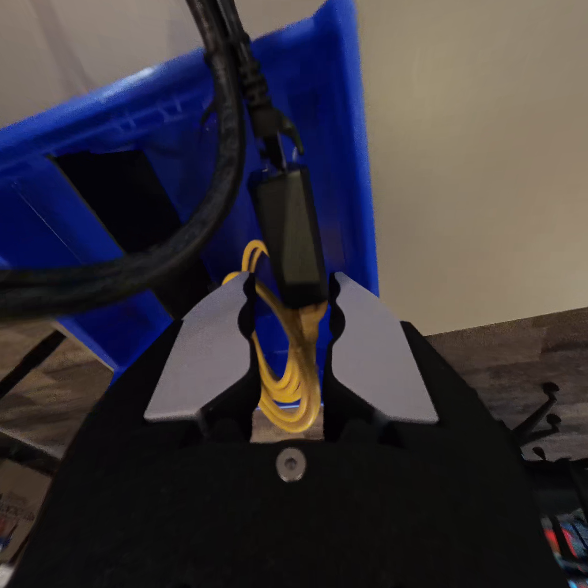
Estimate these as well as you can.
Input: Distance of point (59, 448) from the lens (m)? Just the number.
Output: 2.6
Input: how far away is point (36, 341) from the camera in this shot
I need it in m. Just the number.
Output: 1.5
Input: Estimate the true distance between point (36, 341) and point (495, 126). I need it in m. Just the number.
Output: 2.2
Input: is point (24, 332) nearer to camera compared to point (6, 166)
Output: No.
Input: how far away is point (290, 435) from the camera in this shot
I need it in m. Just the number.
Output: 2.1
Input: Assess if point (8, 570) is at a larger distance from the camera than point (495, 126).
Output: Yes.
